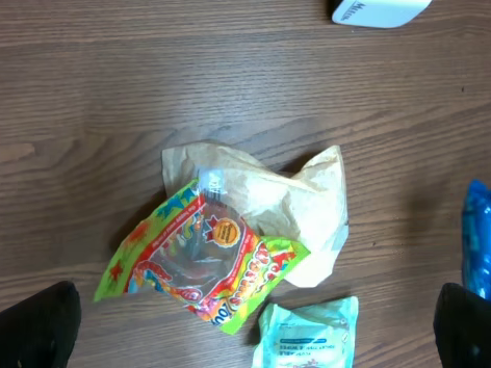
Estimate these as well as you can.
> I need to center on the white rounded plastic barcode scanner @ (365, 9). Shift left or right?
right
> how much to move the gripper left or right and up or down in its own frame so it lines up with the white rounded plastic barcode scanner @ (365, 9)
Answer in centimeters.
11.3 centimeters right, then 7.9 centimeters up
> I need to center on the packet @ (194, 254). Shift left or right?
left
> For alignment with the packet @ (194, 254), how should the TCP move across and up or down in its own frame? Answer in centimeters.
4.9 centimeters left, then 11.1 centimeters down
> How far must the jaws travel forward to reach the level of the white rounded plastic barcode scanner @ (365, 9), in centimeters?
30.6 centimeters
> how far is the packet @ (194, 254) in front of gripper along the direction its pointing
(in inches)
6.4 inches
